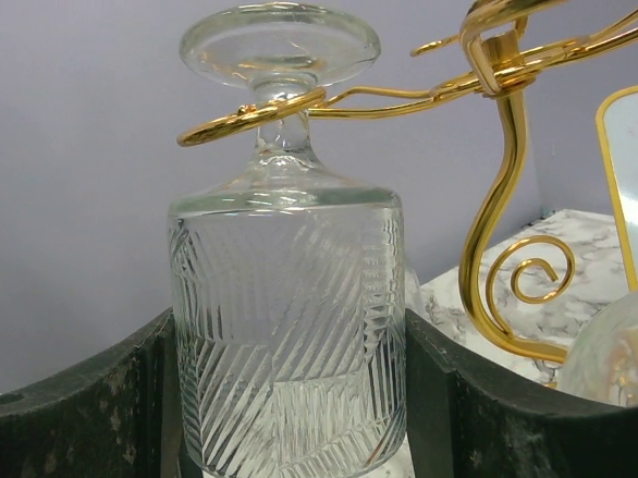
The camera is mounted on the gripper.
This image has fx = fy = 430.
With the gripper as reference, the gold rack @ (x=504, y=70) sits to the right.
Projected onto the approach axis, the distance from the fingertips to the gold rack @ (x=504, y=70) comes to 7.4 cm.
